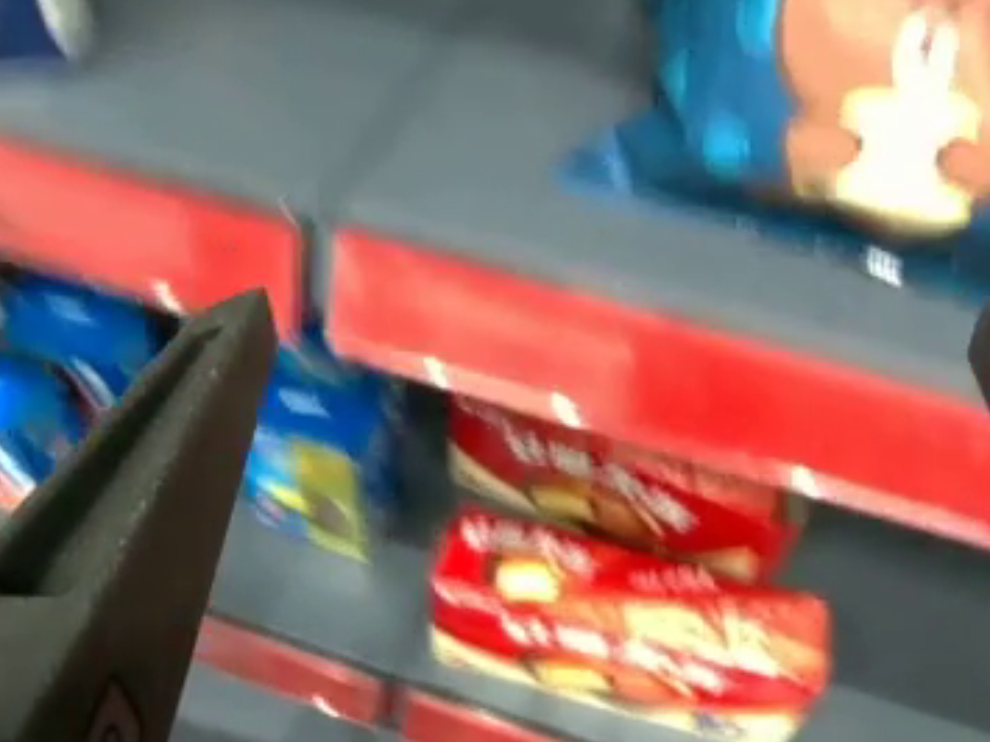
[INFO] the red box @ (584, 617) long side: 236 millimetres
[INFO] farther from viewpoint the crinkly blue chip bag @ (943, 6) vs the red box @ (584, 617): The red box
